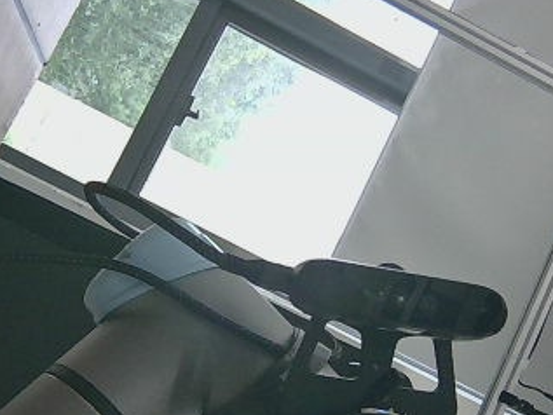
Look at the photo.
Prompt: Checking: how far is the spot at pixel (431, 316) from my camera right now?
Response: Approx. 0.374 m.

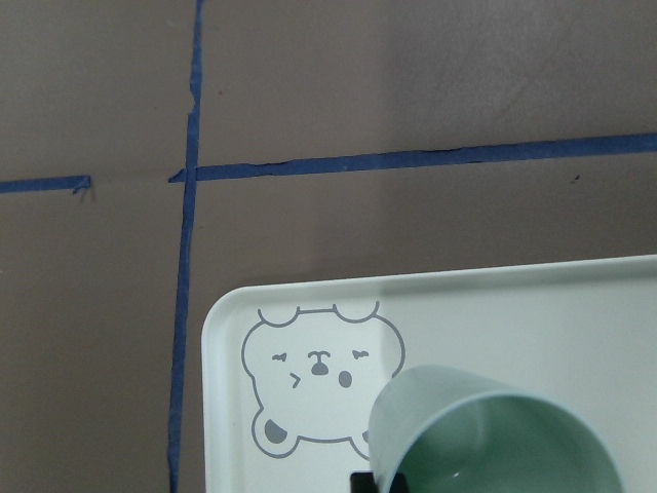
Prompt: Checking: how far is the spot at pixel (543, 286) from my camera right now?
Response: Approx. 0.253 m.

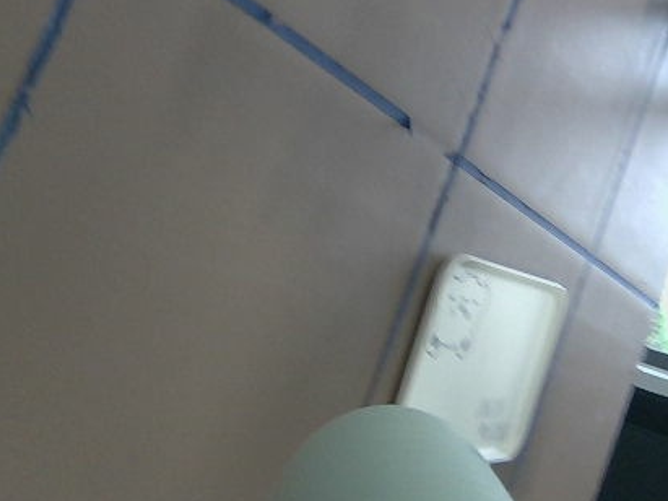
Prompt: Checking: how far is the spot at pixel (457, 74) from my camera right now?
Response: Approx. 0.632 m.

